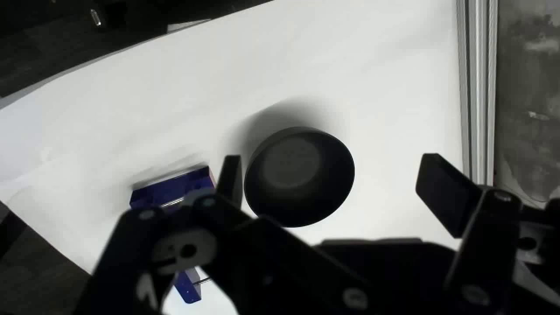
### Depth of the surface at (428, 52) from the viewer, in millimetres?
~488 millimetres

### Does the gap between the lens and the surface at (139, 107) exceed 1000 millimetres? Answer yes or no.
No

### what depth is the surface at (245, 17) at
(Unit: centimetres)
~41.5 centimetres

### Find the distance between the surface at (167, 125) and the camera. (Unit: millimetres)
~452 millimetres

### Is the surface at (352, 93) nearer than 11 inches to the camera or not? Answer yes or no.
No

